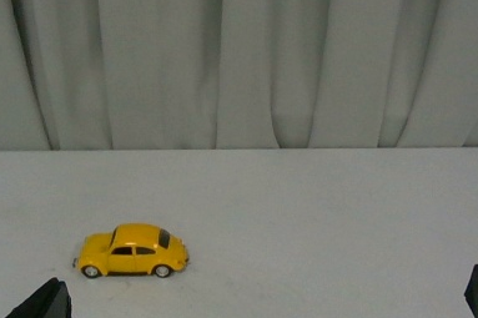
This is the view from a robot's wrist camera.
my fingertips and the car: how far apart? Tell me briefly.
35 cm away.
